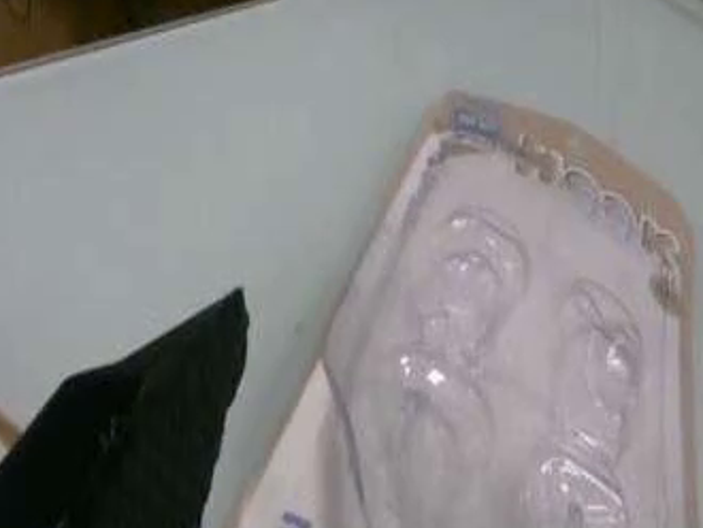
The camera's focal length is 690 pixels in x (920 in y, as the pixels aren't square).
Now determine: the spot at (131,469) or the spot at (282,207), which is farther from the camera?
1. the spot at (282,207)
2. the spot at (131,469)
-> 1.
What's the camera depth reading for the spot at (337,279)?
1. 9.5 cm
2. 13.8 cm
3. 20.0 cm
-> 3.
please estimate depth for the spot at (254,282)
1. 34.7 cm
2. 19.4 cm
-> 2.
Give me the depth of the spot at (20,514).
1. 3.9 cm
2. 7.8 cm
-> 2.
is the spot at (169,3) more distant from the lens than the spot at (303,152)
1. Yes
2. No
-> 1.
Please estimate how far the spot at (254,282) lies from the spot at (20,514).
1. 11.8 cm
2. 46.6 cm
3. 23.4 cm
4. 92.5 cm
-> 1.
